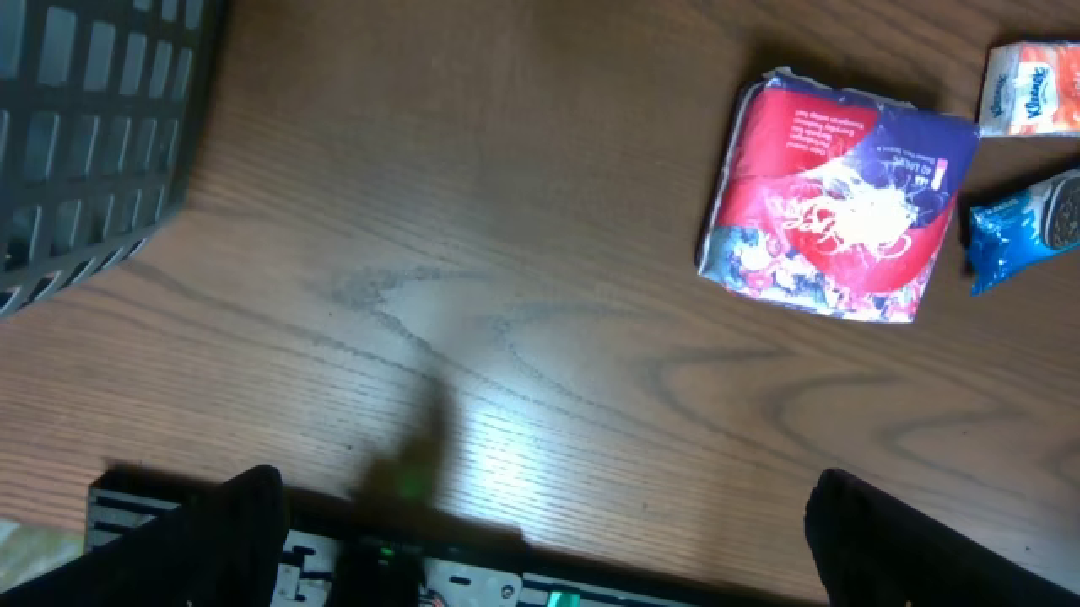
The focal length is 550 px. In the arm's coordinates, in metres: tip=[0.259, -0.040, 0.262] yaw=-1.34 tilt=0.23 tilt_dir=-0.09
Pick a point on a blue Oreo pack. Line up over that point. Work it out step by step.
Blue Oreo pack: pixel (1025, 230)
Going straight down, the gripper lands at: (510, 258)
Offset right in the picture ≈ 0.330 m
Offset up in the picture ≈ 0.025 m
Picture right, in the arm's axes = (cos(yaw), sin(yaw)) = (cos(-1.34), sin(-1.34)) = (0.229, -0.973)
Picture up, in the arm's axes = (-sin(yaw), cos(yaw)) = (0.973, 0.229)
Move = offset right × picture right + offset up × picture up = 0.330 × (0.229, -0.973) + 0.025 × (0.973, 0.229) = (0.100, -0.315) m
New position = tip + move = (0.259, -0.040) + (0.100, -0.315) = (0.359, -0.355) m
Length of the move = √(0.100² + (-0.315)²) = 0.330 m
Lined up to begin with (within 0.02 m)? 0.330 ≥ 0.02, so no
